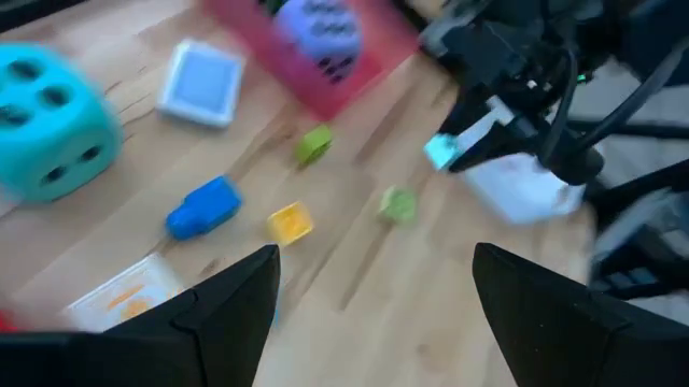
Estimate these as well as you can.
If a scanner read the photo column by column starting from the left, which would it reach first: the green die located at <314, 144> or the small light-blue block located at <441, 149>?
the green die
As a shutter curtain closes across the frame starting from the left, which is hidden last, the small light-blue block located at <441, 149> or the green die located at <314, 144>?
the small light-blue block
